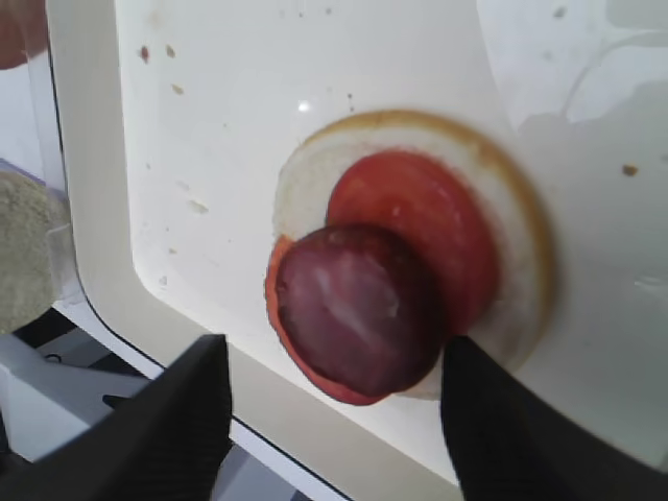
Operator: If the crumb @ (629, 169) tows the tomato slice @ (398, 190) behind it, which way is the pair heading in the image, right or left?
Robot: right
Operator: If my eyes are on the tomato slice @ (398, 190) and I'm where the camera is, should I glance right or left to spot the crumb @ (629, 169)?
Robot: right
